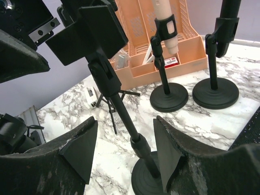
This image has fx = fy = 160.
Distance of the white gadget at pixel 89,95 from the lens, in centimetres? Roughly 58.1 cm.
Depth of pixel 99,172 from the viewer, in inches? I'd estimate 14.8 in.
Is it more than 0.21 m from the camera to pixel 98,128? yes
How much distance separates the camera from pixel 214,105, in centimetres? I'd estimate 39.2 cm.
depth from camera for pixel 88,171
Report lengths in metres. Looks like 0.115 m.
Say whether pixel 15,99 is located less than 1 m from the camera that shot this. yes
